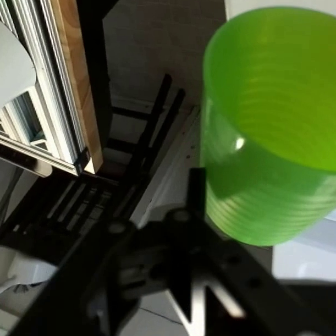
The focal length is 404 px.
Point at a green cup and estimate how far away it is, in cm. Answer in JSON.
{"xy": [309, 117], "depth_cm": 18.0}
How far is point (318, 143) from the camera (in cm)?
18.4
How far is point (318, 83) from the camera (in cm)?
17.1
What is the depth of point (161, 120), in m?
1.786
